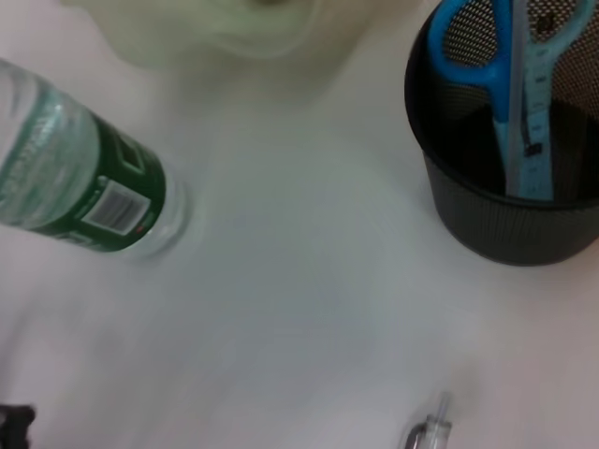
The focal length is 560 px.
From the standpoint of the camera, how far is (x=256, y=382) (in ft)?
0.89

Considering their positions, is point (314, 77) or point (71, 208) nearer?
point (71, 208)

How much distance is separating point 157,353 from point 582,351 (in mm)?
198

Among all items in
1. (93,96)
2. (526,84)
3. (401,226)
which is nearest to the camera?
(526,84)

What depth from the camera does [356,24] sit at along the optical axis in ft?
1.03

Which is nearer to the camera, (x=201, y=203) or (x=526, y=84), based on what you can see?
(x=526, y=84)

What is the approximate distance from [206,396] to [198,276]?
60 mm

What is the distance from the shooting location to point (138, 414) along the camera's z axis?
0.936 feet

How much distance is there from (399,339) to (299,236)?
0.07 m

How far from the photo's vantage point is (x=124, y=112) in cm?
34.4

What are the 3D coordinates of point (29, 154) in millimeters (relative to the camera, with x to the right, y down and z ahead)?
(-100, -26, 206)

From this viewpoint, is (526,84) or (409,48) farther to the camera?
(409,48)

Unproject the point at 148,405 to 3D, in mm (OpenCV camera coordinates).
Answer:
(-79, 90, 285)

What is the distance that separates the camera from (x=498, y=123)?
20.8 cm

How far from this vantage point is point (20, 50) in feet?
1.26

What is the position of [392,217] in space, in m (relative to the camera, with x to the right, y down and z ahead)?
(0.042, -0.004, 0.275)

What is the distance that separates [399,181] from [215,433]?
150mm

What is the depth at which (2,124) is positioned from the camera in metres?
0.20

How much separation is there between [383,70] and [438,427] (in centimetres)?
17.8

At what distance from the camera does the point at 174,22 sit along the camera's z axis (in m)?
0.31

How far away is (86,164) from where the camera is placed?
0.744ft

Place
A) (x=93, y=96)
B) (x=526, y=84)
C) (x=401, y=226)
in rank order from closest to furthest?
(x=526, y=84) → (x=401, y=226) → (x=93, y=96)
